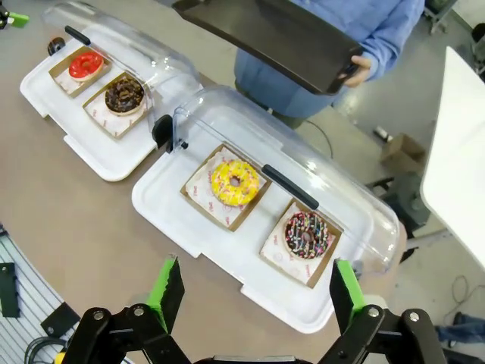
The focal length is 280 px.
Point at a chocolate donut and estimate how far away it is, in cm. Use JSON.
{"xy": [125, 94], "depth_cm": 55.9}
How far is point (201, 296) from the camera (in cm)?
48.3
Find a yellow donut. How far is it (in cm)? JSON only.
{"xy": [233, 195], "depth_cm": 52.0}
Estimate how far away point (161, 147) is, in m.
0.565
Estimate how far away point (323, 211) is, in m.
0.377
